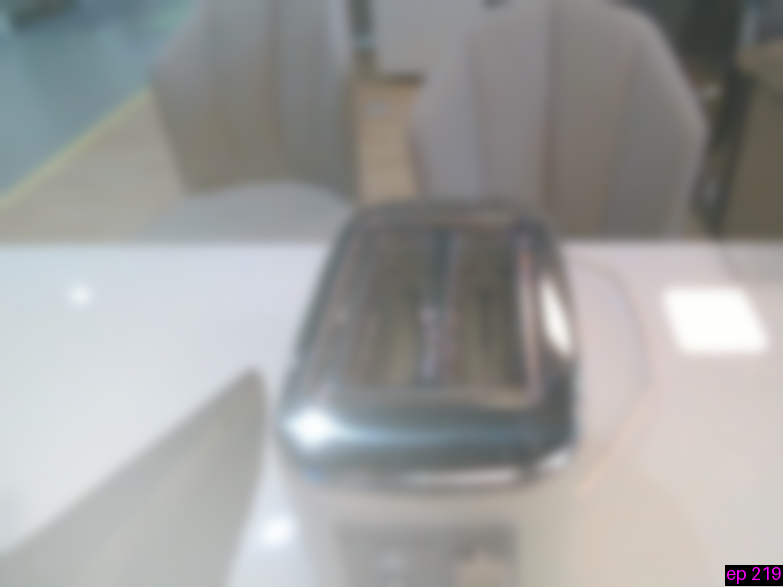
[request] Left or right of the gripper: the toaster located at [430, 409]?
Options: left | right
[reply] left
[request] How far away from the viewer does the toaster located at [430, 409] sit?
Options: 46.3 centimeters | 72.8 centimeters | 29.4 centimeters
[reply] 29.4 centimeters
